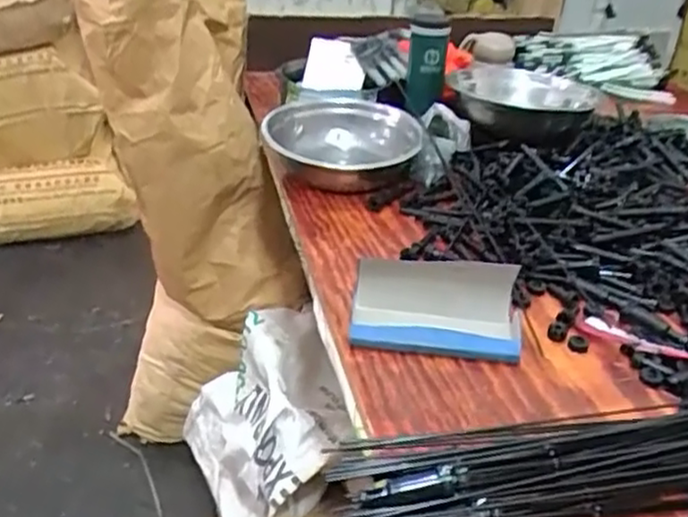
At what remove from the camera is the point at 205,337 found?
142.8 cm

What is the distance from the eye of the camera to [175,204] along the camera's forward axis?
1273mm

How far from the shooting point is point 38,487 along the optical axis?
1.524 metres

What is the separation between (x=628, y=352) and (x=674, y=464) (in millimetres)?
168

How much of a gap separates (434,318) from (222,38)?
980 mm

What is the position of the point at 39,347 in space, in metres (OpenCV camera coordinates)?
(-0.856, 0.250, 1.991)

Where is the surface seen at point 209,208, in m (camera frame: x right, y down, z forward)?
(-0.244, -0.090, 1.283)

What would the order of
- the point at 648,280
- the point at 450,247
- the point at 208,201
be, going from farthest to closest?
the point at 208,201 → the point at 450,247 → the point at 648,280

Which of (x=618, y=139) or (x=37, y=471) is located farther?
(x=37, y=471)

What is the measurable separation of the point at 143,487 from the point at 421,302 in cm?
107.2

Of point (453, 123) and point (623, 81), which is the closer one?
point (453, 123)

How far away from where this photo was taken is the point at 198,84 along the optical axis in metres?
1.278

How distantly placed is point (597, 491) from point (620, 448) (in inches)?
1.56

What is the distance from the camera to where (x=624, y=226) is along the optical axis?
2.820 feet

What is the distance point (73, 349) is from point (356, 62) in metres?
1.261

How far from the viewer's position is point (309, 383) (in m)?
1.102

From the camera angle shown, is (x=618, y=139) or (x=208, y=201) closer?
(x=618, y=139)

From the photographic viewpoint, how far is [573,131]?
3.304ft

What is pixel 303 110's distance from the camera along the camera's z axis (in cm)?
112.8

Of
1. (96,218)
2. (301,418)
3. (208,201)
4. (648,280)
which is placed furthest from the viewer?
(96,218)

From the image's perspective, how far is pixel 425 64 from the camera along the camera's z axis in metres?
1.213

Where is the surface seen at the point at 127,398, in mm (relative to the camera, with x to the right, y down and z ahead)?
(-524, 339, 1716)

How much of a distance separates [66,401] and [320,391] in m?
0.982
